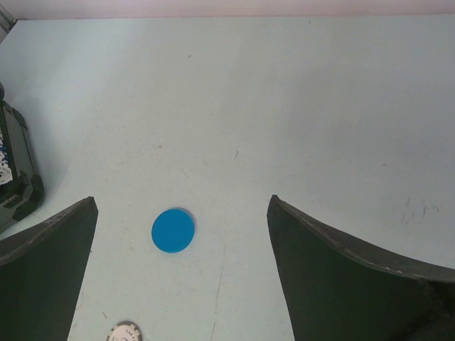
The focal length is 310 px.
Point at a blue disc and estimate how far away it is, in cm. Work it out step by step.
Location: (173, 223)
Endpoints: (172, 209), (172, 252)
Apparent span = 252 − 209 = 43 px
True span ≈ 5.0 cm
Depth = focal length × true span ÷ apparent span = 310 × 5.0 ÷ 43 = 36.0 cm
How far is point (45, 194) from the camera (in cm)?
44.0
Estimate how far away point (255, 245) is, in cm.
31.4
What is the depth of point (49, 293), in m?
0.096
